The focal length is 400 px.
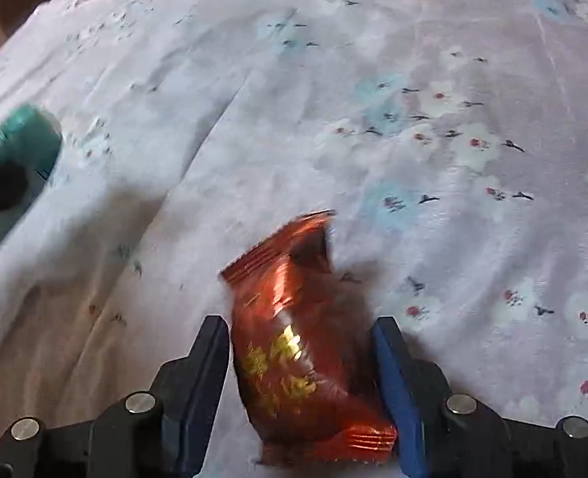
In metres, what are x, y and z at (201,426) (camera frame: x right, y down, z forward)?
(-0.021, 0.042, 0.081)

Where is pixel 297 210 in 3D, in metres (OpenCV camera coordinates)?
(0.001, -0.011, 0.158)

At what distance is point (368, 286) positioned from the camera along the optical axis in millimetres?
136

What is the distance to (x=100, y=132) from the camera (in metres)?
0.221

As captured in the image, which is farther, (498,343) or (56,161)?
(56,161)

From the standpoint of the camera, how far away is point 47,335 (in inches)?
6.20

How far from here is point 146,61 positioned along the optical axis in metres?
0.250

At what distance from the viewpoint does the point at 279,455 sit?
100 millimetres

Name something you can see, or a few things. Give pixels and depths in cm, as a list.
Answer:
- shiny red snack wrapper (305, 347): 9.6 cm

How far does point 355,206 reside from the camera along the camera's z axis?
153 mm

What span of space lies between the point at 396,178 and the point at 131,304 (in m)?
0.120

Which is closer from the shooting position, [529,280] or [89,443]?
[89,443]

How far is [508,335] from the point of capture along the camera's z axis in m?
0.115

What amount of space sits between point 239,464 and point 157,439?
0.056 metres

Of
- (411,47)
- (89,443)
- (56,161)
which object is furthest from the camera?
(411,47)

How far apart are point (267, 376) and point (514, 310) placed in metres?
0.083

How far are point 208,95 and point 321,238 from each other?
13.6 centimetres

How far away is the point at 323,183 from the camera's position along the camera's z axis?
0.531ft
